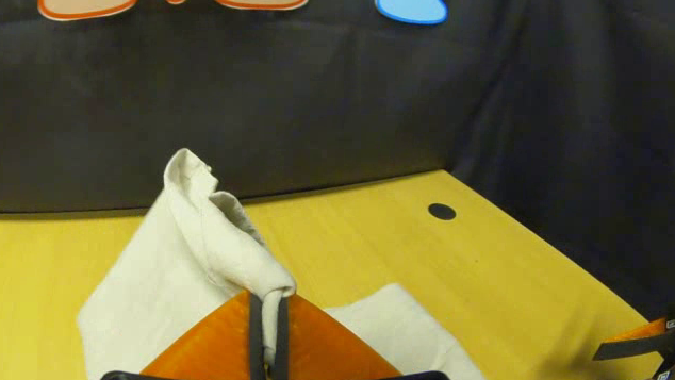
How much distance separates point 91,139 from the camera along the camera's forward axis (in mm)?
339

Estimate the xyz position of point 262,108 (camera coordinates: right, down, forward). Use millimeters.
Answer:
(-101, -127, 443)

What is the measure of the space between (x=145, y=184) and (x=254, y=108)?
198mm

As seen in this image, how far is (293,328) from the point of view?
0.108m

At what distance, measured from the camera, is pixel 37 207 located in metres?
0.347

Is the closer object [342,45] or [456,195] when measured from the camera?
[342,45]

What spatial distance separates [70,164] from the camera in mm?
342

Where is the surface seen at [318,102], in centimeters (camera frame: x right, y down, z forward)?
(-2.5, -14.5, 48.5)

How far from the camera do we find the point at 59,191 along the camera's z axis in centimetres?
35.3

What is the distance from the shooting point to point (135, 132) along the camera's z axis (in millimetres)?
368

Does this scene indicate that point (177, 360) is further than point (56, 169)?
No

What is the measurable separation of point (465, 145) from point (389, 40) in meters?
0.389

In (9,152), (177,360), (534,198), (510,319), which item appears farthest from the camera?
(534,198)

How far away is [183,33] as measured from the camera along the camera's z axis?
32.4 cm

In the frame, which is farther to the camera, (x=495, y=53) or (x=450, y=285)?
(x=495, y=53)

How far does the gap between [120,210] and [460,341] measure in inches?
20.18

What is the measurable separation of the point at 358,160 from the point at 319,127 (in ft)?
0.392

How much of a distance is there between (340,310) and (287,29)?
391 mm

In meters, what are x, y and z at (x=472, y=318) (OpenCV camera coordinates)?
(0.180, 0.192, 0.392)

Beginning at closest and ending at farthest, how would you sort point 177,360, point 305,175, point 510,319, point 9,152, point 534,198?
point 177,360
point 9,152
point 510,319
point 305,175
point 534,198

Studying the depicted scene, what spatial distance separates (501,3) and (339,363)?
2.621 ft

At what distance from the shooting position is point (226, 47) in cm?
36.3

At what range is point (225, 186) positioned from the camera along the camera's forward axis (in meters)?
0.491
